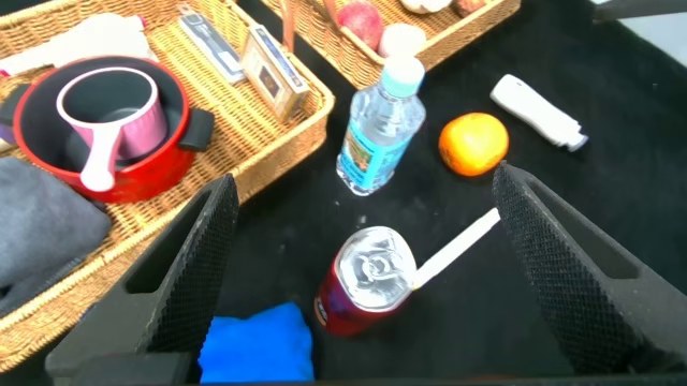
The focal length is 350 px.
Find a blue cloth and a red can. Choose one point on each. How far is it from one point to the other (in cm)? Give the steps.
Blue cloth: pixel (256, 350), depth ≈ 27.9 cm
Red can: pixel (366, 288), depth ≈ 21.3 cm
Gap in the image plane ≈ 10.8 cm
Depth gap = 27.9 - 21.3 = 6.6 cm
Total distance = √(gap in the image plane² + depth gap²) = √(10.8² + 6.6²) = 12.7 cm
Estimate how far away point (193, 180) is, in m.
0.379
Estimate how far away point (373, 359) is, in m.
0.330
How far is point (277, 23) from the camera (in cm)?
51.9
